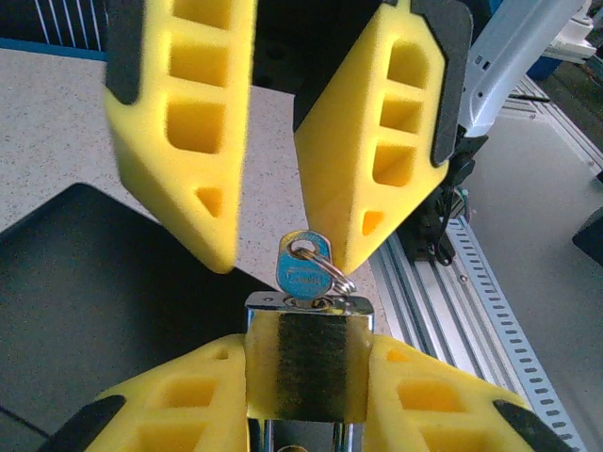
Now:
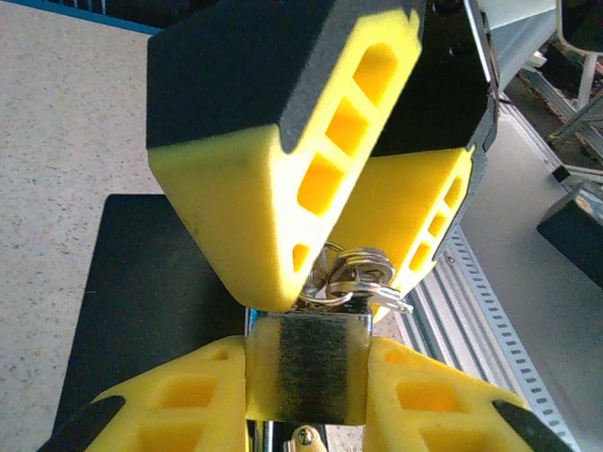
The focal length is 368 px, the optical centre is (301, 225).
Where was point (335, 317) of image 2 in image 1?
moved
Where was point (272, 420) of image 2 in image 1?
moved
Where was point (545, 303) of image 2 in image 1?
[574, 323]
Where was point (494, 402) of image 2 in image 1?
on the gripper
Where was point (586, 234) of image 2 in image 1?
out of view
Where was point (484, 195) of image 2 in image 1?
[509, 204]
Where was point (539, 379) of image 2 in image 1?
[560, 409]
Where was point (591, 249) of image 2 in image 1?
out of view
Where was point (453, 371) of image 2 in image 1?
on the gripper
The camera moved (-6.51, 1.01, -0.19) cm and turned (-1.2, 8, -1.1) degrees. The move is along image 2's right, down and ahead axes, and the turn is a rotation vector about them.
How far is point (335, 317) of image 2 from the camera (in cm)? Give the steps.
Match in image 1: it moved, so can't triangulate
Depth by eye ≈ 7.9 cm
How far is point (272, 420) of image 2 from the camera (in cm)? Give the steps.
Match in image 1: it moved, so can't triangulate
Depth by eye ≈ 8.0 cm
